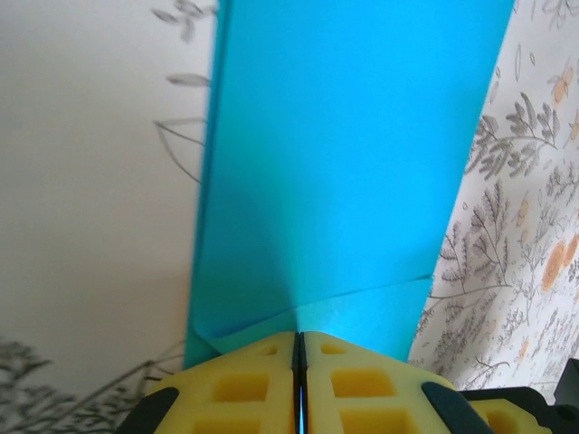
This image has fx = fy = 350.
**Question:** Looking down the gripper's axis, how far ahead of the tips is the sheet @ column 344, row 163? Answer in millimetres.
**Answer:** In the pointing direction, the distance still to close between the jaws and the sheet @ column 344, row 163 is 16 mm.

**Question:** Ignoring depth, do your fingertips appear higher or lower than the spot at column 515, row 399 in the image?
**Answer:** The fingertips are higher in the image.

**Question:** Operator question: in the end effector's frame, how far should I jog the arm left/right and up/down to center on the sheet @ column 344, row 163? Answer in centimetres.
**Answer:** The in-plane displacement from the gripper axis to the sheet @ column 344, row 163 amounts to 1.1 cm to the right and 4.5 cm up.

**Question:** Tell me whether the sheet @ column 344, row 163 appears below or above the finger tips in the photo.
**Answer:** In the photo, the sheet @ column 344, row 163 is above the finger tips.

